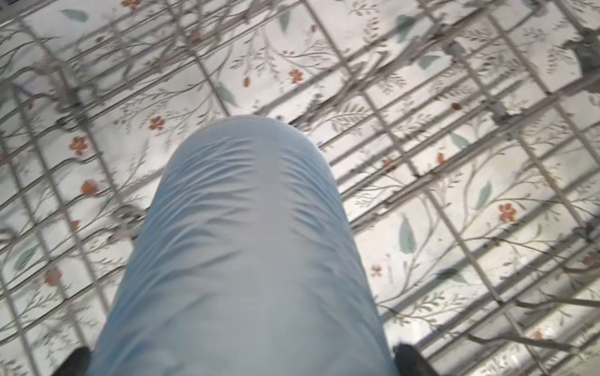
Relative to the camera, point column 122, row 303 sits at a depth of 8.4 centimetres.
Measured point to point, point column 557, row 175 and point column 364, row 373 are 38.5 centimetres apart.
The estimated depth of point column 364, row 373 from the camera is 7.5 centimetres.
Judging by eye, point column 245, row 113 is 36.5 centimetres from the camera.
